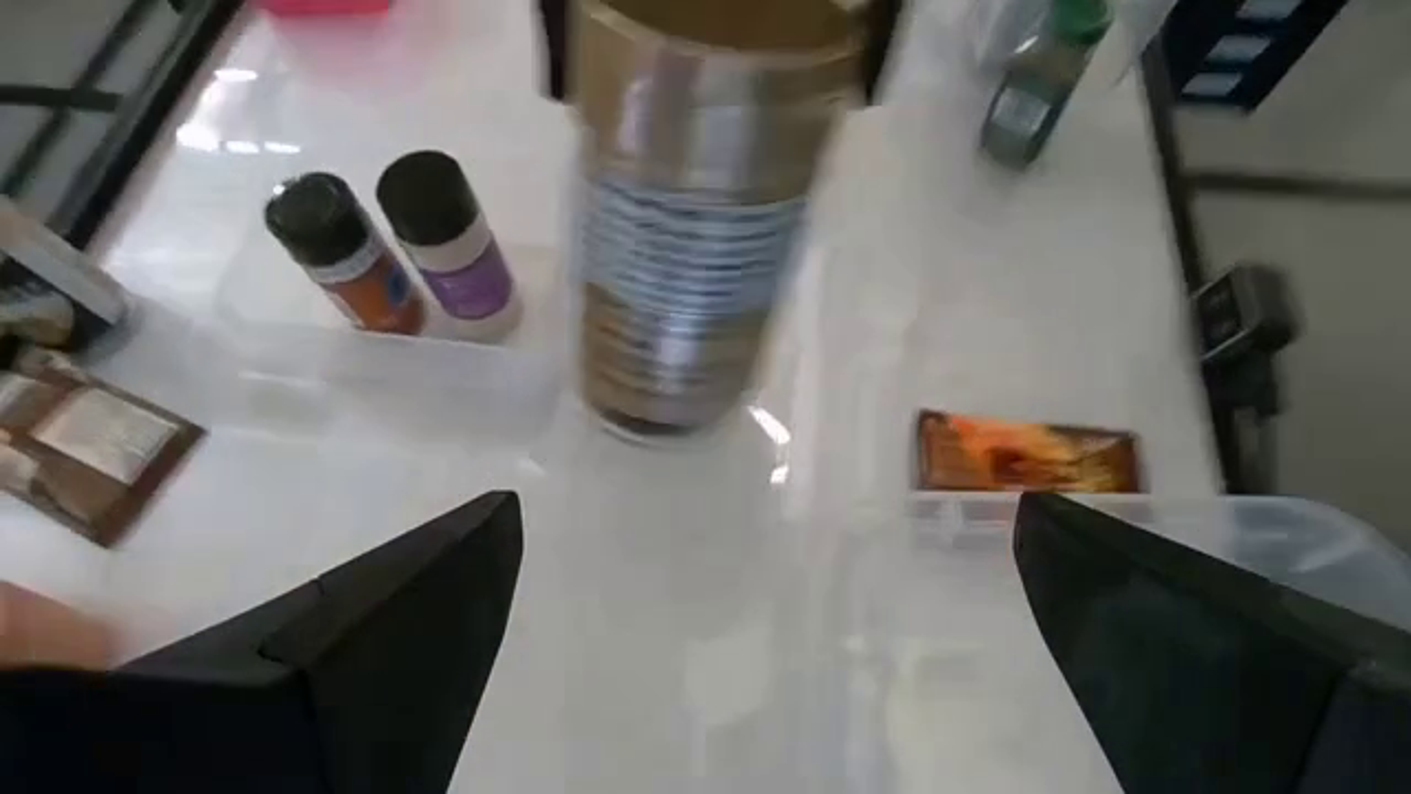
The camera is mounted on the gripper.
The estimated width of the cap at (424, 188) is 1.6 in.
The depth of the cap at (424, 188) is 13.8 in.
